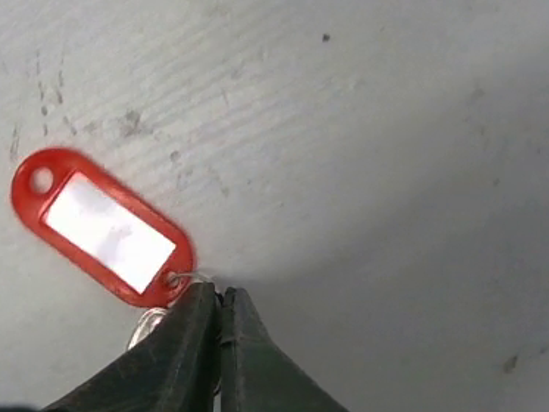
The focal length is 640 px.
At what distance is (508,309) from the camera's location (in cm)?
14.7

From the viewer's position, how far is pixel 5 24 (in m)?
0.15

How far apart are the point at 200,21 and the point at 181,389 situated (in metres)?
0.09

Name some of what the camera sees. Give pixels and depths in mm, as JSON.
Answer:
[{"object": "red tag", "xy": [99, 228], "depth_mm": 152}]

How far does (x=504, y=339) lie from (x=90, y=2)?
4.88 inches

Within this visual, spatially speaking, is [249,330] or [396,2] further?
[396,2]

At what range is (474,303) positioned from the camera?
14.8 cm

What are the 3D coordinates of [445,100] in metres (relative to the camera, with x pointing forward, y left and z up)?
(0.145, -0.038, 0.023)

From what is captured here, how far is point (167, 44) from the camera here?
0.15 meters

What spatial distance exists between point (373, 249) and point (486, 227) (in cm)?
2.6

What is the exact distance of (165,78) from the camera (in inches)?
5.86

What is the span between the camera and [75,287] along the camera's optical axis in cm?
15.4

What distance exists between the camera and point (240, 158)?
0.15 meters

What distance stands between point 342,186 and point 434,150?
2.2 cm

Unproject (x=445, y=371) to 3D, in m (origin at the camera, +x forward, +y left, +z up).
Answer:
(0.150, -0.040, -0.039)

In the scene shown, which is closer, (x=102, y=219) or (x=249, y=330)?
(x=249, y=330)

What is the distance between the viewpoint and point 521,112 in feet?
0.47
